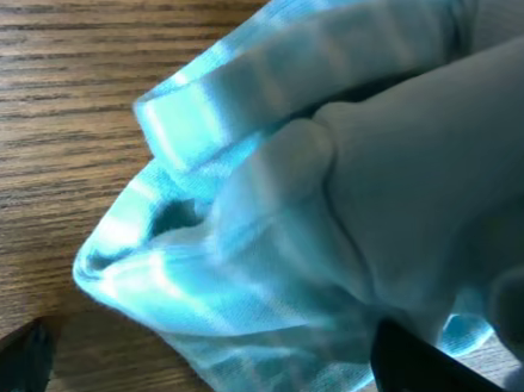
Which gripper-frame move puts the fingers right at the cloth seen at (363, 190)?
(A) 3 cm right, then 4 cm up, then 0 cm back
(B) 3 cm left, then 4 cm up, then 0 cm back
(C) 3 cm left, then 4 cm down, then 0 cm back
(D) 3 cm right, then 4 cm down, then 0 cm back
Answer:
(A)
